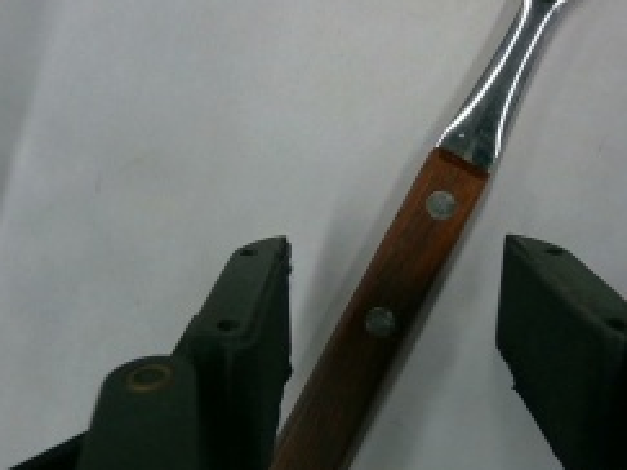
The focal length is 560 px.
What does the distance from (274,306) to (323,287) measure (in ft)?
0.14

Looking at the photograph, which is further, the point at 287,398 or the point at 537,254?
the point at 287,398

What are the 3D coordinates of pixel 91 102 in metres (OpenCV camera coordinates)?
(-0.051, -0.031, 0.133)

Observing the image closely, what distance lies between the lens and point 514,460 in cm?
11.9

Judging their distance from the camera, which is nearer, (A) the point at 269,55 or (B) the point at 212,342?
(B) the point at 212,342

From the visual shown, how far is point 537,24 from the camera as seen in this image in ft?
0.38

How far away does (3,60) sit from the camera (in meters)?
0.14

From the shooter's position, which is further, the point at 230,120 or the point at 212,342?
the point at 230,120

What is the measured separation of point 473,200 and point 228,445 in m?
0.07

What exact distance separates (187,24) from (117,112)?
0.084ft

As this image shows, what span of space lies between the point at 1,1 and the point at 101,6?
0.03m

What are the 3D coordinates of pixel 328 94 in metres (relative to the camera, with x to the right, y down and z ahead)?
(0.004, -0.031, 0.125)

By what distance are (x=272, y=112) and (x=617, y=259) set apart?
0.270 feet

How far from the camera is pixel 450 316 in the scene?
12.1 cm

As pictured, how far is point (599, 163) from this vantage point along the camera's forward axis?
0.12 meters

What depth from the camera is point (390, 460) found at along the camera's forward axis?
0.405ft

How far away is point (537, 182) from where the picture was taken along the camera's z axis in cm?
11.8

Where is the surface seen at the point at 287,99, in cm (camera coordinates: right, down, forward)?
(-0.5, -3.0, 12.6)

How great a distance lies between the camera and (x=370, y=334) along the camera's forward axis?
116 mm

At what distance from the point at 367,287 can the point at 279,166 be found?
0.111 ft

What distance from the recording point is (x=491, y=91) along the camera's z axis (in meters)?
0.12
